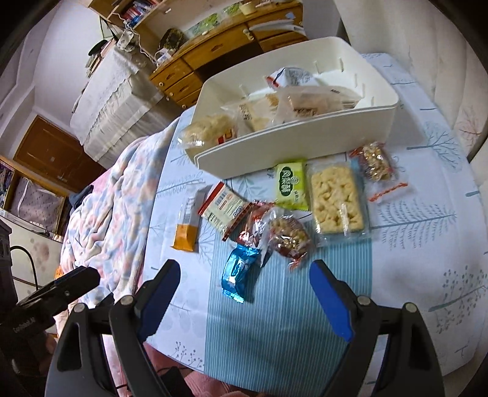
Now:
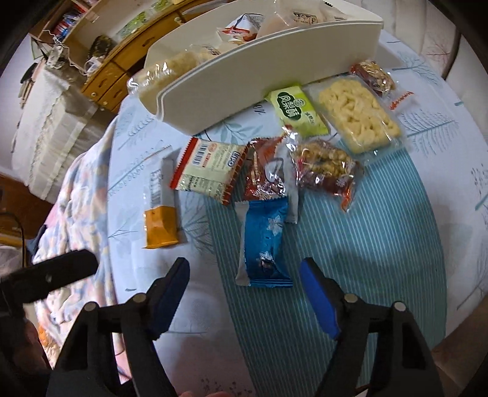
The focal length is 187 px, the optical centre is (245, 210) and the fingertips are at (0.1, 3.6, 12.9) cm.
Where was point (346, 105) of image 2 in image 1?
[325, 194]
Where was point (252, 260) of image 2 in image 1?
[225, 279]
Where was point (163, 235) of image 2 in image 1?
[185, 243]
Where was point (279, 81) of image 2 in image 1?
[287, 156]
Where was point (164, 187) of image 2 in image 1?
[193, 212]
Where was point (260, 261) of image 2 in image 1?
[228, 281]
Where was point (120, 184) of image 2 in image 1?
[166, 192]
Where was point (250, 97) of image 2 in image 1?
[263, 164]
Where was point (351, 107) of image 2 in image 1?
[327, 197]
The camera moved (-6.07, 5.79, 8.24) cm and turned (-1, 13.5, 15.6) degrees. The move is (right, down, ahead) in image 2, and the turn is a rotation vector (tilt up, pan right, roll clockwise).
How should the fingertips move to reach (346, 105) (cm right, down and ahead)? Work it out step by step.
Same point in image 1: (325, 194)
Lens distortion: too large to triangulate
Depth: about 13.5 cm
Right of the camera: about 9.5 cm
Down from the camera: about -9.8 cm
Offset = (right, down, depth) - fingertips = (9.5, -9.8, 13.5) - (0.1, 3.6, 12.9) = (9.4, -13.4, 0.6) cm
Between the fingers? no
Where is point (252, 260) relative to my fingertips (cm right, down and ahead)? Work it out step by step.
Same point in image 1: (225, 279)
Lens distortion: small
Corrected for the turn = (225, 279) rotated by (1, -13.5, -15.6) degrees = (199, 287)
Parallax in x = 199 - 252 = -53 px
Pixels from centre = 199 - 245 = -46 px
Depth = (focal length * move right - pixels from centre * move ahead) / parallax = (187 * (-6.07) - (-46) * 8.24) / (-53) = (-1135.09 - (-379.04)) / (-53) = -756.05 / (-53) = 14.3 cm
Right of the camera = (x - centre x) * depth / focal length = (252 - 245) * 14.3 / 187 = 0.5 cm
Down from the camera = (y - centre y) * depth / focal length = (260 - 210) * 14.3 / 187 = 3.8 cm
Offset = (right, down, depth) - fingertips = (0.5, 3.8, 14.3) - (0.1, 3.6, 12.9) = (0.4, 0.2, 1.4) cm
Between the fingers? maybe
